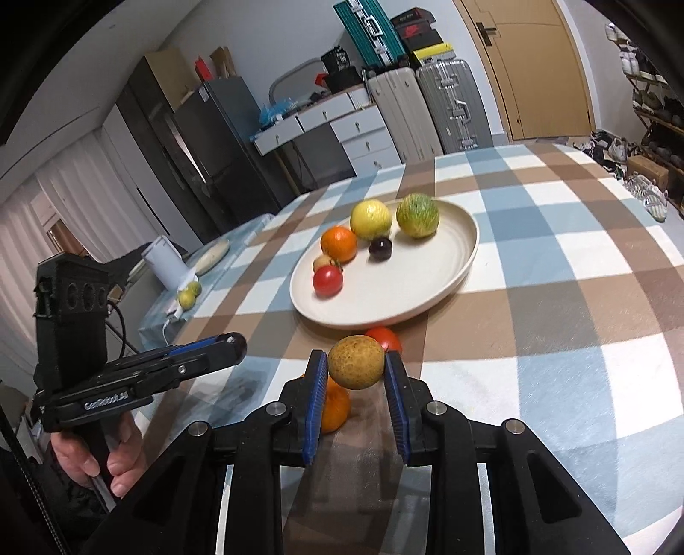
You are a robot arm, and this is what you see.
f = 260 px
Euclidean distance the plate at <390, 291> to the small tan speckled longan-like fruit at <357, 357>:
0.131 m.
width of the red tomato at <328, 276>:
0.029 m.
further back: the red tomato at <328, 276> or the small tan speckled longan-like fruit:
The red tomato.
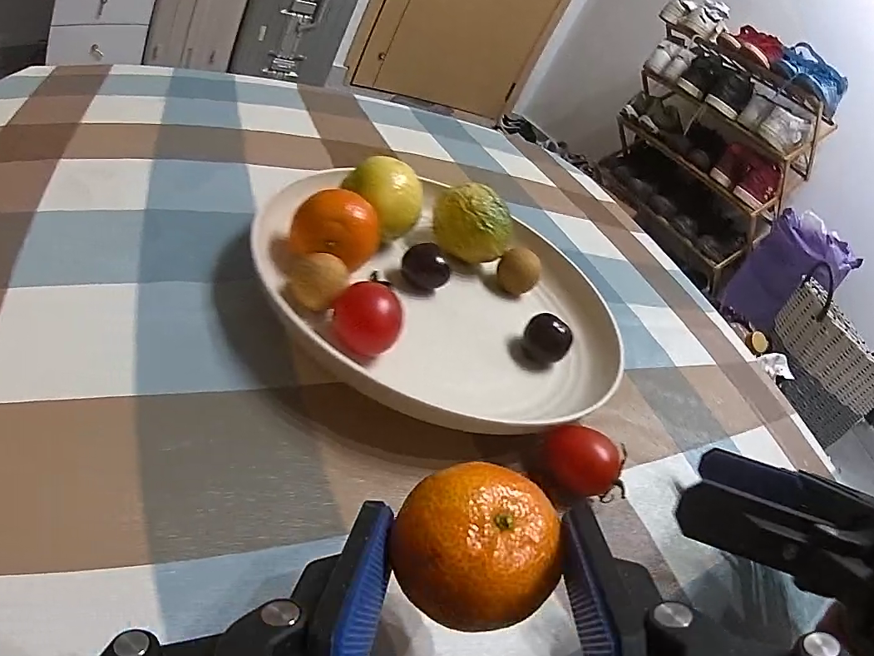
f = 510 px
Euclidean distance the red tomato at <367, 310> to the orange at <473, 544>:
0.121 m.
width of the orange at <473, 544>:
0.039 m.
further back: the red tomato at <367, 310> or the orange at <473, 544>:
The red tomato.
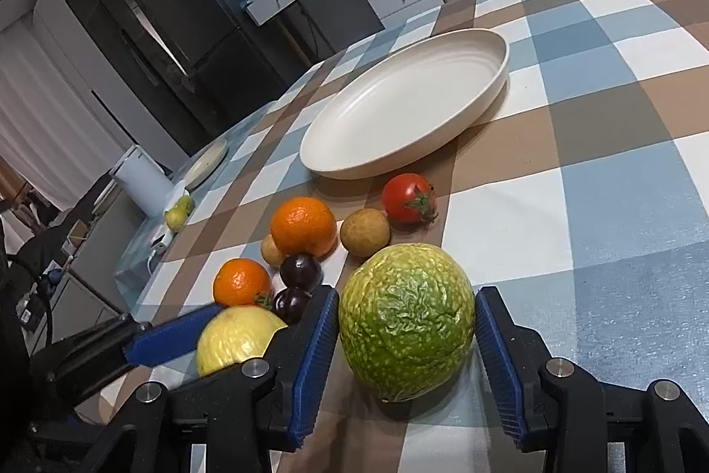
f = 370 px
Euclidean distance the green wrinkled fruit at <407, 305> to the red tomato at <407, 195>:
0.103 m.
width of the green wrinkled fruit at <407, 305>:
0.041 m.
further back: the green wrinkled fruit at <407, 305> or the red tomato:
The red tomato.
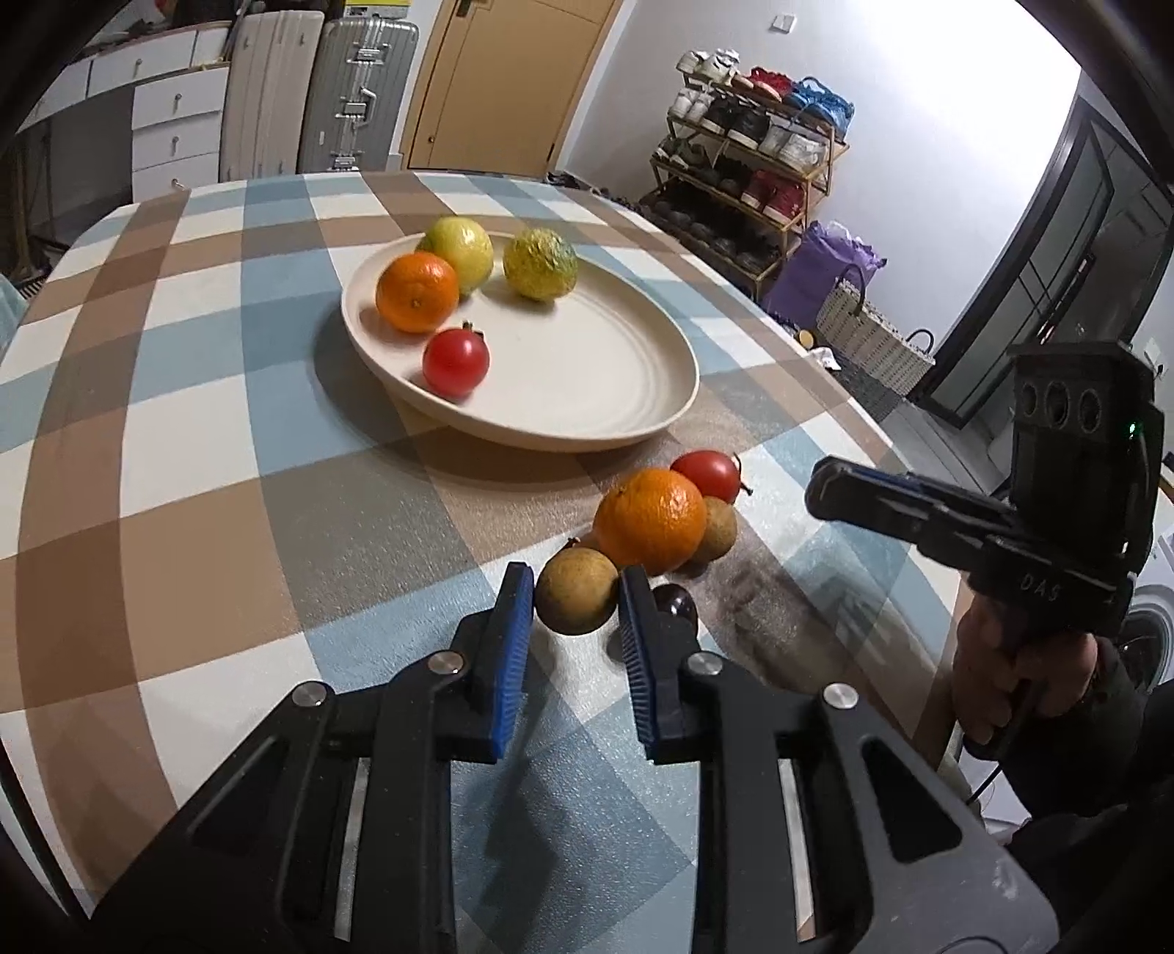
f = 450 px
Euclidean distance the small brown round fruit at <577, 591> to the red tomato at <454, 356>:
0.112 m.
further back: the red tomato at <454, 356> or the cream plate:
The cream plate.
